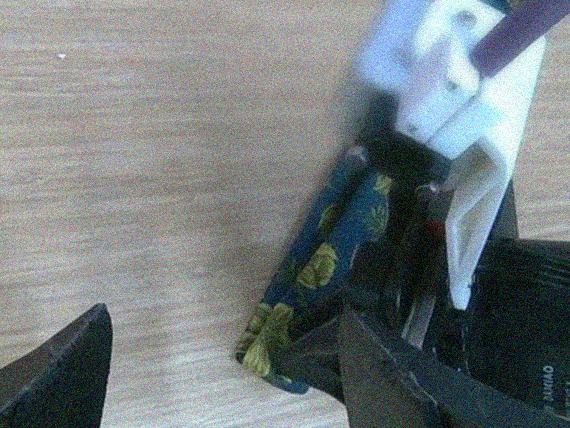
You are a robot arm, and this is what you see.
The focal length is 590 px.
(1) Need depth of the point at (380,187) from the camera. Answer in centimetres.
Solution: 30.9 centimeters
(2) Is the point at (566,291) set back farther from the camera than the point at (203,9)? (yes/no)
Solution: no
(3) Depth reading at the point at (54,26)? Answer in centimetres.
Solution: 27.0 centimeters
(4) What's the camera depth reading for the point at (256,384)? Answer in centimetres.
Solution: 28.4 centimeters
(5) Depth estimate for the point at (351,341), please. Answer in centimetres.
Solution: 13.5 centimeters
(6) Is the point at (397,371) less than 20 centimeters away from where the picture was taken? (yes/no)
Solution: yes
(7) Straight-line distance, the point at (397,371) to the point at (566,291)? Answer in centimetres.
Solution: 10.2 centimeters
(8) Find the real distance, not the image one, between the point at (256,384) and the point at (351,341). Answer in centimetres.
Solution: 16.1 centimeters
